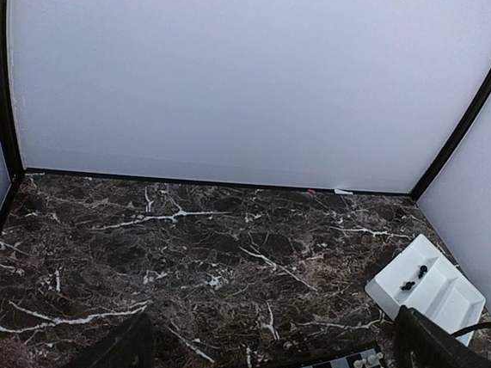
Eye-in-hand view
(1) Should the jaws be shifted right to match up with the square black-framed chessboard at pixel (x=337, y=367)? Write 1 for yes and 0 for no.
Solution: 1
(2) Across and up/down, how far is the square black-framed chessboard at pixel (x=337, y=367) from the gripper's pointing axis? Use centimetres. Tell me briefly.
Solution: Move 10.7 centimetres right and 35.0 centimetres down.
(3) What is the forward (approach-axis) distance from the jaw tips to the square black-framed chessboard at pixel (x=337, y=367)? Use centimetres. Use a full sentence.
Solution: Depth-wise, along the approach, the square black-framed chessboard at pixel (x=337, y=367) lies in front of the fingers by 17.3 centimetres.
